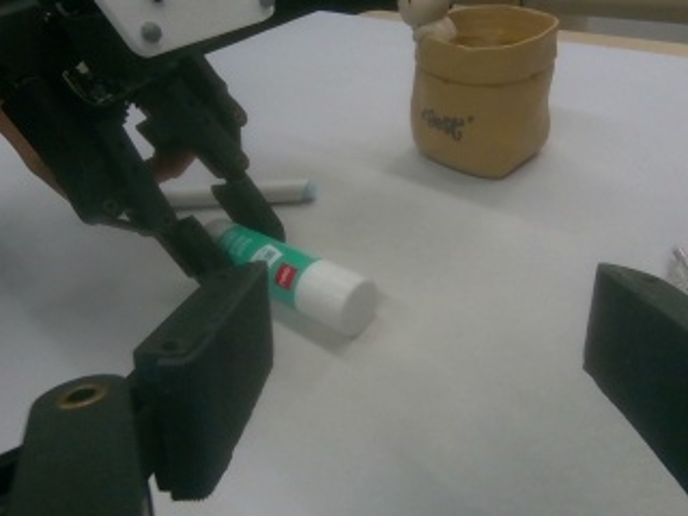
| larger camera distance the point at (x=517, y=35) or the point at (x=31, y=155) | the point at (x=517, y=35) |
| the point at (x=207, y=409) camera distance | 69 mm |
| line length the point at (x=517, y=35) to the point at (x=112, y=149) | 227 mm |
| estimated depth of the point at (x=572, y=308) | 192 mm |
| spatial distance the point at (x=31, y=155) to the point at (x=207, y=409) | 173 mm |
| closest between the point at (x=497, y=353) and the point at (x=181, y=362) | the point at (x=181, y=362) |
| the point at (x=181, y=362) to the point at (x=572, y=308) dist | 174 mm |
